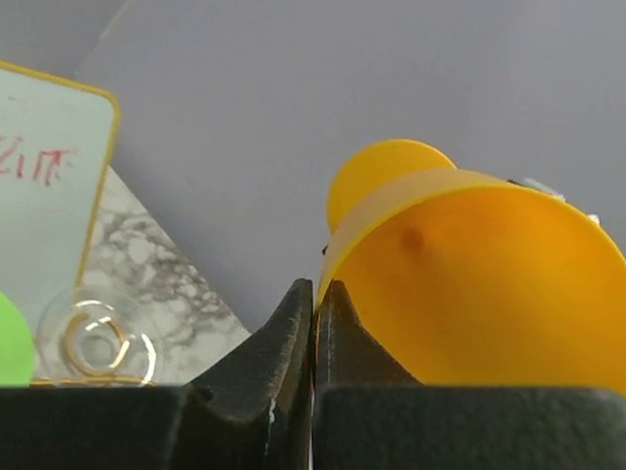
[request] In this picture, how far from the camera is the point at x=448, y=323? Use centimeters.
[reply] 19.1 cm
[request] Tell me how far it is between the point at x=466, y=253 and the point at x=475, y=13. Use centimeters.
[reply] 56.4 cm
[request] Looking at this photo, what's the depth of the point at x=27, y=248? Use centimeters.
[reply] 56.9 cm
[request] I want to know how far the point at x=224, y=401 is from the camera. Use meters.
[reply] 0.072 m
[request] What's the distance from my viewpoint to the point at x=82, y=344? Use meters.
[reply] 0.277 m
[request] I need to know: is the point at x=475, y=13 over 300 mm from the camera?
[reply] yes
